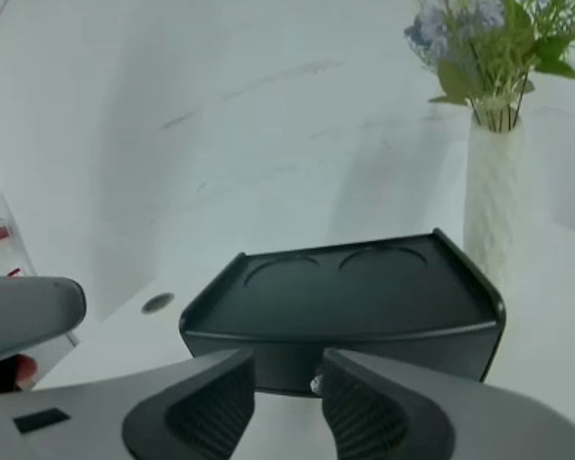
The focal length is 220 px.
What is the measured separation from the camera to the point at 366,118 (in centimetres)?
30.8

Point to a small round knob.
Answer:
(315, 385)

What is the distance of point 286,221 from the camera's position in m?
0.384

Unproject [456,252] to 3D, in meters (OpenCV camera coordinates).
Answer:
(0.144, 0.017, 0.163)

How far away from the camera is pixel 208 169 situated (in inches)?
14.95

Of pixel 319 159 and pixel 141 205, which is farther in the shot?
pixel 141 205

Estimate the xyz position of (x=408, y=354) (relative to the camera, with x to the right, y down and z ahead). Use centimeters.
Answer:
(7.5, 7.7, 11.6)

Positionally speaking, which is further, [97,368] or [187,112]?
[187,112]

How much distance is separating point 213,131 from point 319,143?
0.180 metres

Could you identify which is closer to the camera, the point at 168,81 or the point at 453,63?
the point at 453,63

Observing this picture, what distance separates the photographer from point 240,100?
333 mm

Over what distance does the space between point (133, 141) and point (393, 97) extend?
1.578 ft

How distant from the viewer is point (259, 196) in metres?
0.379

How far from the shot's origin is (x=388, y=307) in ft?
0.474

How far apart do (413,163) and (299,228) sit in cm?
21.4

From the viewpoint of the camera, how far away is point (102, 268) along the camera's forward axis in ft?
1.754

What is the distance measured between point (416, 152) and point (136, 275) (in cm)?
66.8

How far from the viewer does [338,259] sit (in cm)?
22.7
